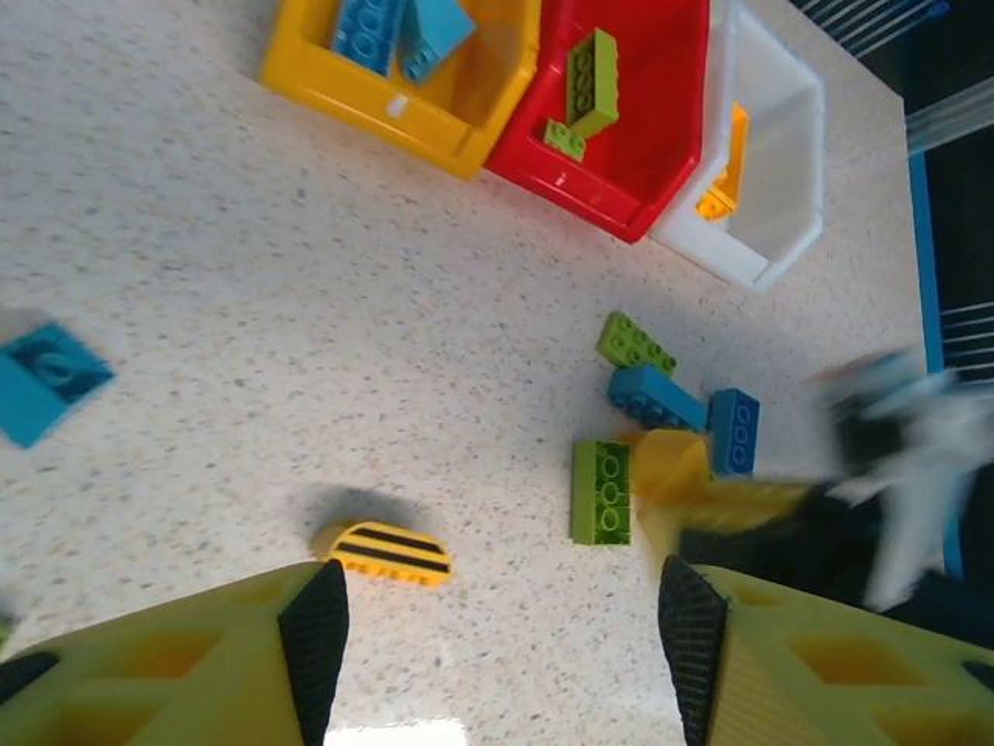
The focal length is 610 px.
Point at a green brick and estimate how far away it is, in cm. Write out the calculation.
Position in the image: (601, 501)
Edges: (601, 442), (601, 544)
Span in the image = 544 - 442 = 102 px
Real span ≈ 6.2 cm
Distance from the camera = focal length × real span / span in the image = 610 × 6.2 / 102 = 37.1 cm
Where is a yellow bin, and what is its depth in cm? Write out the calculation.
Position in the image: (451, 117)
Edges: (272, 89), (525, 89)
Span in the image = 525 - 272 = 253 px
Real span ≈ 12.6 cm
Distance from the camera = focal length × real span / span in the image = 610 × 12.6 / 253 = 30.4 cm
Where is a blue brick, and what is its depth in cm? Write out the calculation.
Position in the image: (640, 389)
Edges: (615, 371), (693, 430)
Span in the image = √((693 - 615)² + (430 - 371)²) = 98 px
Real span ≈ 6.6 cm
Distance from the camera = focal length × real span / span in the image = 610 × 6.6 / 98 = 41.1 cm
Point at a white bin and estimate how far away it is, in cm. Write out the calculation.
Position in the image: (774, 226)
Edges: (721, 277), (792, 57)
Span in the image = √((792 - 721)² + (277 - 57)²) = 231 px
Real span ≈ 18.5 cm
Distance from the camera = focal length × real span / span in the image = 610 × 18.5 / 231 = 48.9 cm
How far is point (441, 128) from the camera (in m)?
0.320
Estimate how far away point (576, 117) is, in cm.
42.2
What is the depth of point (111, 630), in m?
0.066
